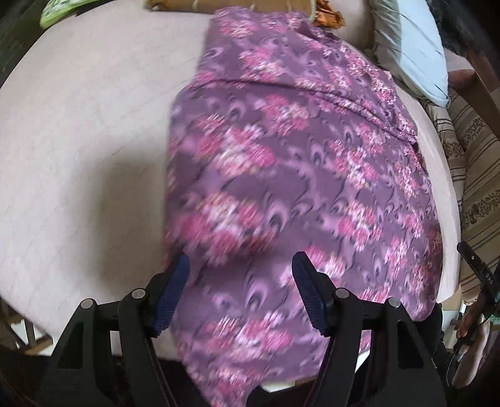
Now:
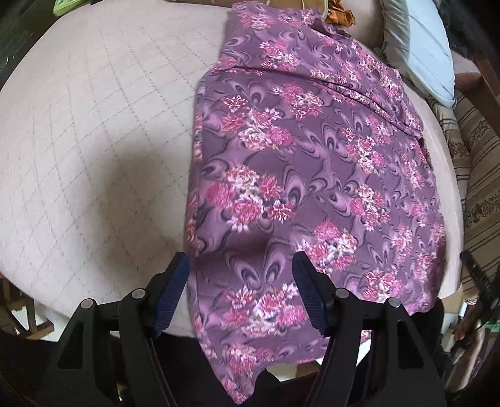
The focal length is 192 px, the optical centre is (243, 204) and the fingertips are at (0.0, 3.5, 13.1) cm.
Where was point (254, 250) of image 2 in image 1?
[233, 282]
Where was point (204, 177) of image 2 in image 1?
[178, 209]
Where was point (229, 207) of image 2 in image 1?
[205, 240]
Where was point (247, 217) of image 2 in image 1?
[224, 249]
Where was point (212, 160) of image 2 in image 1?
[186, 190]
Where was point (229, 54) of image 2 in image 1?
[206, 68]
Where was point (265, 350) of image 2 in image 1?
[253, 370]
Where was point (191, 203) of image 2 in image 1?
[165, 238]
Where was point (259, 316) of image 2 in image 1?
[242, 344]
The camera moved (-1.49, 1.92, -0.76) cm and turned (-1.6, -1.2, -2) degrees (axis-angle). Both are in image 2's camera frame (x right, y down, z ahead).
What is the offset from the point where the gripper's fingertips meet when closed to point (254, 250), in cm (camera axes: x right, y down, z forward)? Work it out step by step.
Same point in image 1: (233, 282)
Lens distortion: too large to triangulate
Estimated depth ≈ 14.6 cm
Right of the camera = (x − centre x) × depth ÷ focal length = (254 − 243) × 14.6 ÷ 192 = 0.8 cm
Down from the camera = (y − centre y) × depth ÷ focal length = (250 − 204) × 14.6 ÷ 192 = 3.5 cm
From the fingertips = (right, down, depth) − fingertips = (0.8, 3.5, 14.6) − (0.0, 3.5, 13.1) = (0.8, 0.0, 1.5) cm
Would the fingertips close on that exact spot? maybe
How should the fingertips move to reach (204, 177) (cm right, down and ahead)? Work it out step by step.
Same point in image 1: (178, 209)
Lens distortion: too large to triangulate
Estimated depth ≈ 14.7 cm
Right of the camera ≈ -3.1 cm
Down from the camera ≈ -2.2 cm
From the fingertips = (right, down, depth) − fingertips = (-3.1, -2.2, 14.7) − (0.0, 3.5, 13.1) = (-3.1, -5.7, 1.6) cm
Would the fingertips close on that exact spot? no
